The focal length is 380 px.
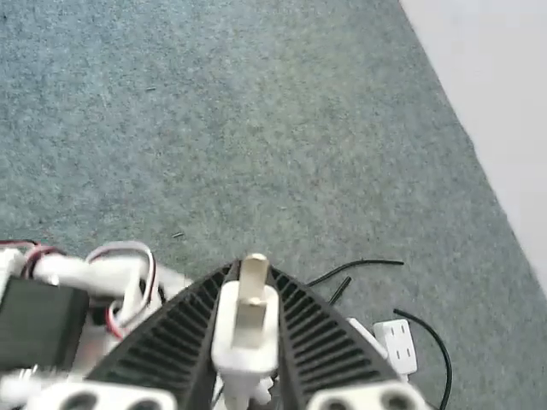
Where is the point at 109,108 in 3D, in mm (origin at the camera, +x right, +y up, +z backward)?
(-171, 96, -382)

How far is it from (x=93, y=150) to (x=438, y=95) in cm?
43.9

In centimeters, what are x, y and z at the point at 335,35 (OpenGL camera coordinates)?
(7.0, 22.6, -51.3)

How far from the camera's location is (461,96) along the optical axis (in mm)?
520

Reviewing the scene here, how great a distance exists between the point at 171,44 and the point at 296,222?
0.241 m

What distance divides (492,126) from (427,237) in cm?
17.5

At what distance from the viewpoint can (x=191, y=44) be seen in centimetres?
43.8

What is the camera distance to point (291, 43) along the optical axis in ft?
1.591

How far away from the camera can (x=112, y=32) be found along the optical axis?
1.354 ft

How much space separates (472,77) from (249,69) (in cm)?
28.7

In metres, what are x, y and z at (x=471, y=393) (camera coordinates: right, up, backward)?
(0.192, -0.192, -0.395)

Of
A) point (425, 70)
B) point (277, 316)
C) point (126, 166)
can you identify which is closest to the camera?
point (277, 316)

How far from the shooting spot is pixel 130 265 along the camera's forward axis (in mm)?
212

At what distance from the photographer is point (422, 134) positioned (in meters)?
0.499

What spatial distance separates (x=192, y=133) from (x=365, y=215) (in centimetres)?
20.6

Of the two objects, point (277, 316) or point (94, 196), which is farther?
point (94, 196)

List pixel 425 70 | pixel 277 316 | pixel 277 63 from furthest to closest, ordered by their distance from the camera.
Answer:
pixel 425 70 > pixel 277 63 > pixel 277 316

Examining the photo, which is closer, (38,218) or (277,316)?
(277,316)

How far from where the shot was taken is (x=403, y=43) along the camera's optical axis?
0.549 m

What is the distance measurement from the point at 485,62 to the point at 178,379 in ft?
1.738

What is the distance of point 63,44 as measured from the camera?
391 millimetres

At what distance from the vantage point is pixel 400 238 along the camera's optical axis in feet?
1.421

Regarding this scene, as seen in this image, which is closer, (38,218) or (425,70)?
(38,218)
